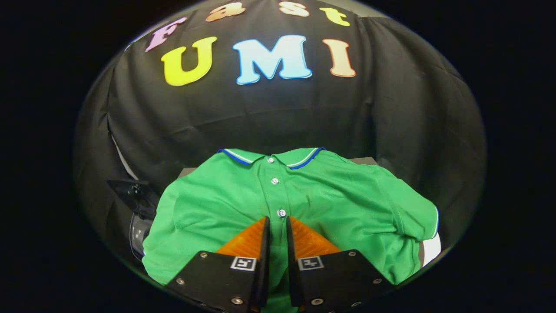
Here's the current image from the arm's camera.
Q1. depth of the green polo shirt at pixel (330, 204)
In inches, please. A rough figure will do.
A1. Approximately 6 inches.

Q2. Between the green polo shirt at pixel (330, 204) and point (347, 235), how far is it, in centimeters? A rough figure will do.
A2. Approximately 5 centimeters.

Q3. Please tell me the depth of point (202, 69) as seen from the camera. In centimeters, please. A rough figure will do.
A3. Approximately 47 centimeters.

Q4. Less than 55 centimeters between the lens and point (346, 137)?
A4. No.

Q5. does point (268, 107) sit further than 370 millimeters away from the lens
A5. Yes.

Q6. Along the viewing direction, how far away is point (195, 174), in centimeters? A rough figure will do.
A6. Approximately 21 centimeters.

